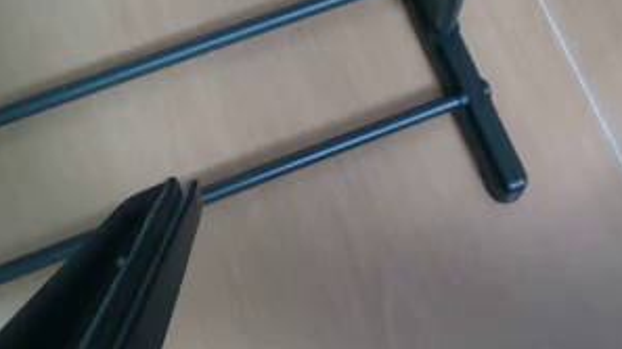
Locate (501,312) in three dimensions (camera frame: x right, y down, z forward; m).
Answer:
(0.210, 0.151, 0.721)

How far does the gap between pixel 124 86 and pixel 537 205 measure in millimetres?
490

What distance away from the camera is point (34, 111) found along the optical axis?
80.3 centimetres

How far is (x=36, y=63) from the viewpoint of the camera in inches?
32.83

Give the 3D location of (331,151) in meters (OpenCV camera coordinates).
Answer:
(0.027, -0.024, 0.761)

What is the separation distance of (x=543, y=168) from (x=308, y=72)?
0.29 meters

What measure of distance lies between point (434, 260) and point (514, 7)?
32.9 centimetres

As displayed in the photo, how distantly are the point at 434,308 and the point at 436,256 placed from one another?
0.190 feet

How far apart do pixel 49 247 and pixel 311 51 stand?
0.36 metres

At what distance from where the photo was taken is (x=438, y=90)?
79.7cm

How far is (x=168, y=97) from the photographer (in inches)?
32.04

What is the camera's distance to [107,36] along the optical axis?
0.84 m

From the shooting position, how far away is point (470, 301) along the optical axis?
0.73m

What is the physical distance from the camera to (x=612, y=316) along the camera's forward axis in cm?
71.1

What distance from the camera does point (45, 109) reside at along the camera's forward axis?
80.5cm

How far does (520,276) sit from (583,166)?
152 mm

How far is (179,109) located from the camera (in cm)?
80.9

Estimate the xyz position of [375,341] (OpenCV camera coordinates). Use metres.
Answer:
(0.072, 0.180, 0.722)
